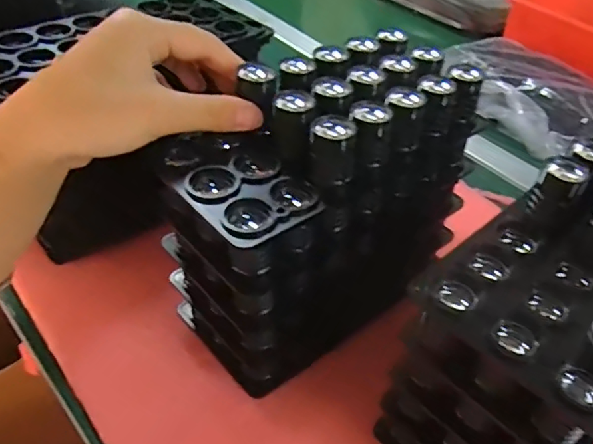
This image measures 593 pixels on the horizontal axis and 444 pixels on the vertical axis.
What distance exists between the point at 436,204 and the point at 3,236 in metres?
0.264

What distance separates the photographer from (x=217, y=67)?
32.5 centimetres

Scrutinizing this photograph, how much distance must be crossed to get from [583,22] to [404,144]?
0.542 metres

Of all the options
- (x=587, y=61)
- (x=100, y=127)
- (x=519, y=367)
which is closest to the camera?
(x=519, y=367)

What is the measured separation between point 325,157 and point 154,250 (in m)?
0.195

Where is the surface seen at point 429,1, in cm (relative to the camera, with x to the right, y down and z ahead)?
(21.6, -34.9, 85.3)

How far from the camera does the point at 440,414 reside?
0.269m

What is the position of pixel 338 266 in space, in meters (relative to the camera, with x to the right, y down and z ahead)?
(0.028, 0.030, 0.341)

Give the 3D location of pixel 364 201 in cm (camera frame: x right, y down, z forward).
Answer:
(4.1, -1.2, 31.2)

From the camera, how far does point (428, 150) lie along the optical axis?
0.328 meters

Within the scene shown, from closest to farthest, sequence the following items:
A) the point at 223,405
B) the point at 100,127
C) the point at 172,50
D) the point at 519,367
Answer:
the point at 519,367 < the point at 100,127 < the point at 172,50 < the point at 223,405

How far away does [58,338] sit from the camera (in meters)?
0.388

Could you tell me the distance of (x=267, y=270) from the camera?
283 millimetres

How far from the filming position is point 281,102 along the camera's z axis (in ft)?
0.949

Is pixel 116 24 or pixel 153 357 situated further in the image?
pixel 153 357

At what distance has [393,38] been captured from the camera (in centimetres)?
35.3

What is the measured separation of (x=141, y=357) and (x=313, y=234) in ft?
0.545

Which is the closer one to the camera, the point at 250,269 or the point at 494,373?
the point at 494,373

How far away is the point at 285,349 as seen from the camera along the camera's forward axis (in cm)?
34.3

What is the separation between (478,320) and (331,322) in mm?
154

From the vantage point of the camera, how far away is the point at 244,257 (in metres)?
0.278

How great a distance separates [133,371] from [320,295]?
0.452 ft

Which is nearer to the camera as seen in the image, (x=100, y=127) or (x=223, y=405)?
(x=100, y=127)
